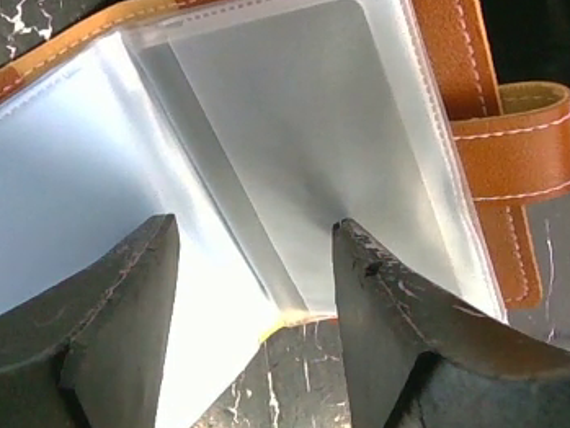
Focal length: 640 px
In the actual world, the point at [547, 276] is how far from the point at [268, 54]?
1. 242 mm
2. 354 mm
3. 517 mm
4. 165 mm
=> 1
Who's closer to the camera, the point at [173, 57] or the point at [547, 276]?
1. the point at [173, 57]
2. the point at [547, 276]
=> 1
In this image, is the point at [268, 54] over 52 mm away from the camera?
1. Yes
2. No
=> 1
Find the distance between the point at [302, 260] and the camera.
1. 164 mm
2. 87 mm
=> 1
